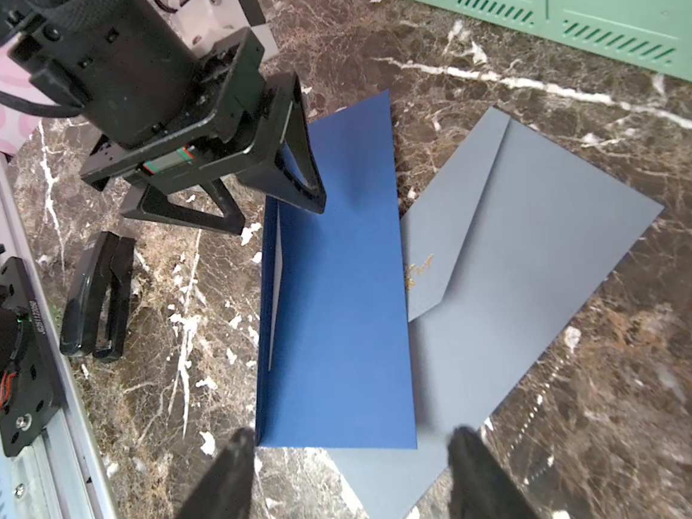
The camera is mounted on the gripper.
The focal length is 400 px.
Camera-to-spot at column 691, row 472 range?
0.181 m.
0.43 m: is the grey envelope seen at column 539, row 235 farther than that from the camera? True or false?
False.
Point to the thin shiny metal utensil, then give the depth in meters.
I can't spot any thin shiny metal utensil.
In this image, is the blue envelope over 0.6 m away from the camera? True or false?
False.
